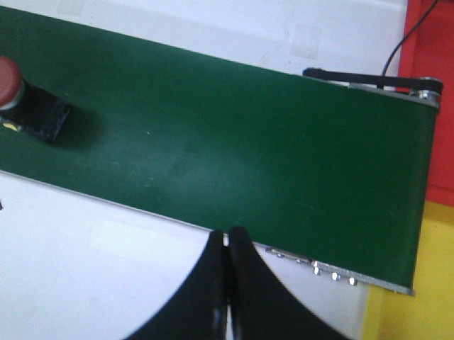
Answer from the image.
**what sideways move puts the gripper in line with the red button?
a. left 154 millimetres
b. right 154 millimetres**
a

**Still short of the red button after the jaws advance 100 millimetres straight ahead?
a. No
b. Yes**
b

